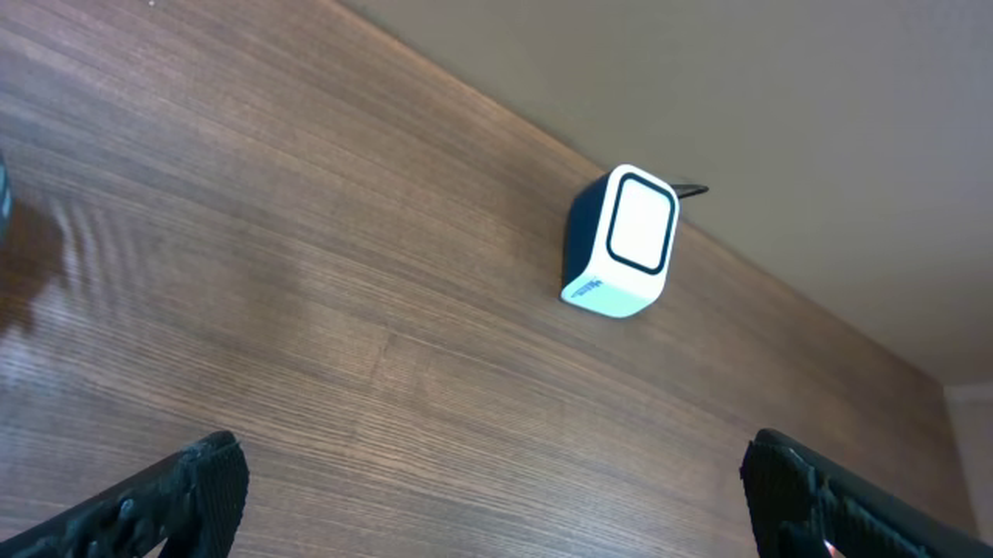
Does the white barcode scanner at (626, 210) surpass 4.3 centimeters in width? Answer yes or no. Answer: Yes
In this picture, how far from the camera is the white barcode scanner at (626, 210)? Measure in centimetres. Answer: Depth: 45.6 centimeters.
